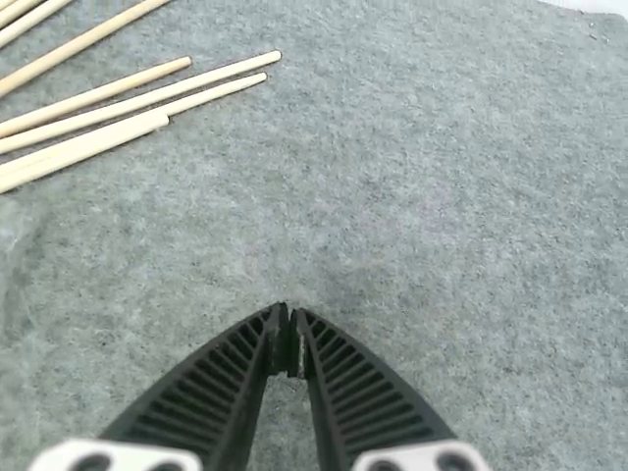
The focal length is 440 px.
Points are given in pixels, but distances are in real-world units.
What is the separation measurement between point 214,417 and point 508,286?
177 mm

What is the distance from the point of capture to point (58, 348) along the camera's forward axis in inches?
6.37

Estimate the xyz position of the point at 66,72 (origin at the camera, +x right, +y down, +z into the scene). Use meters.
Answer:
(-0.120, -0.081, 0.221)

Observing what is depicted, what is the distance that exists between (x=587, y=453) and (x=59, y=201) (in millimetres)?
249

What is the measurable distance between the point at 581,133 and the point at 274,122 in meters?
0.21

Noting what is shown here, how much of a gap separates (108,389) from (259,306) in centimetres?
6.2

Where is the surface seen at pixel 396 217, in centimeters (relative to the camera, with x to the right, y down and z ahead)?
(4.5, -0.9, 22.5)

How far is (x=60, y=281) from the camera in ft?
0.57

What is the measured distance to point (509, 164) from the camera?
10.40 inches

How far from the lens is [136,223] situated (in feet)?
0.63

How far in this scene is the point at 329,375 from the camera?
105 mm

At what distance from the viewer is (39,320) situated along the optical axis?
0.541ft

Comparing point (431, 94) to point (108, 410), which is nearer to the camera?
point (108, 410)

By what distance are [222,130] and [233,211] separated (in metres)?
0.05

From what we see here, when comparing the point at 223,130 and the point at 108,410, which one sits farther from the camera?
the point at 223,130

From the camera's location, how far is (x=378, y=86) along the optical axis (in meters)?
0.27

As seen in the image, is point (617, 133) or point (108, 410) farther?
point (617, 133)

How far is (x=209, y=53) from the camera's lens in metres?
0.25

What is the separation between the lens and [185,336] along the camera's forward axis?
0.17 metres

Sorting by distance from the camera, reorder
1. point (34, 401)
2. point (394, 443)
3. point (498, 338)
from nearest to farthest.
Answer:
1. point (394, 443)
2. point (34, 401)
3. point (498, 338)

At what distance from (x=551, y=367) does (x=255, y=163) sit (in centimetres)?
16.9

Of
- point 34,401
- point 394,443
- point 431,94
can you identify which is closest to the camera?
point 394,443

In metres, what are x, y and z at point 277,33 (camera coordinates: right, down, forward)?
(-0.019, -0.124, 0.274)
